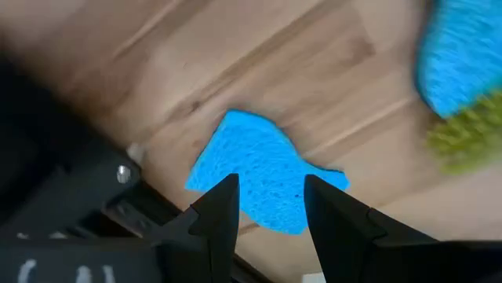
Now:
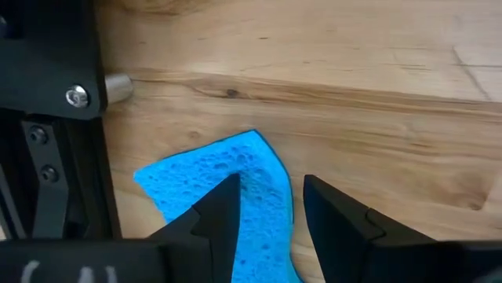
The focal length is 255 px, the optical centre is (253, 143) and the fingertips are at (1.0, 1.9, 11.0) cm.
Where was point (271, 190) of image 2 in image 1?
[264, 134]
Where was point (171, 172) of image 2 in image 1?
[203, 169]
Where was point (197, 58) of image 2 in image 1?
[162, 102]
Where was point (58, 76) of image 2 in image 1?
[105, 171]
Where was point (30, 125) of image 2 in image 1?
[111, 209]
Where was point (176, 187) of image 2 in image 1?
[213, 174]
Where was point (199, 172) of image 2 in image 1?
[218, 156]
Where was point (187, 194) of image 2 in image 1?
[222, 173]
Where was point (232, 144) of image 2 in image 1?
[222, 128]
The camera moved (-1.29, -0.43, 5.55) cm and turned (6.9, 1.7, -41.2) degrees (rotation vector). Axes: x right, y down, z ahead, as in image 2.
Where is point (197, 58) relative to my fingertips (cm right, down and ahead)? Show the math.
Same point in image 1: (162, 102)
Lens distortion: small
Without the rotation = (162, 102) rotated by (-6.9, -1.7, 41.2) degrees = (195, 79)
Disparity in y = 79 - 58 = 21 px
Pixels from centre = 79 - 143 = -64 px
Depth = (focal length · move down - pixels from centre · move ahead) / disparity = (255 · (-0.43) - (-64) · 5.55) / 21 = (-109.65 - (-355.2)) / 21 = 245.55 / 21 = 11.7 cm
Right of the camera = (x - centre x) · depth / focal length = (197 - 253) · 11.7 / 255 = -2.6 cm
Down from the camera = (y - centre y) · depth / focal length = (58 - 143) · 11.7 / 255 = -3.9 cm
From the fingertips = (right, down, depth) - fingertips = (-2.6, -3.9, 11.7) - (1.0, 1.9, 11.0) = (-3.6, -5.8, 0.7) cm
Would closing now pinch that exact spot? no
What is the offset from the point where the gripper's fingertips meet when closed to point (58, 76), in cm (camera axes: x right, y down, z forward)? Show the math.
Same point in image 1: (105, 171)
Lens distortion: small
Without the rotation = (105, 171) rotated by (-6.9, -1.7, 41.2) degrees = (104, 91)
Disparity in x = 104 - 58 = 46 px
Pixels from centre = 104 - 253 = -149 px
Depth = (focal length · move right - pixels from centre · move ahead) / disparity = (255 · (-1.29) - (-149) · 5.55) / 46 = (-328.95 - (-826.95)) / 46 = 498 / 46 = 10.8 cm
Right of the camera ≈ -8.4 cm
Down from the camera ≈ -2.9 cm
From the fingertips = (right, down, depth) - fingertips = (-8.4, -2.9, 10.8) - (1.0, 1.9, 11.0) = (-9.4, -4.8, -0.2) cm
Would closing now pinch that exact spot? no
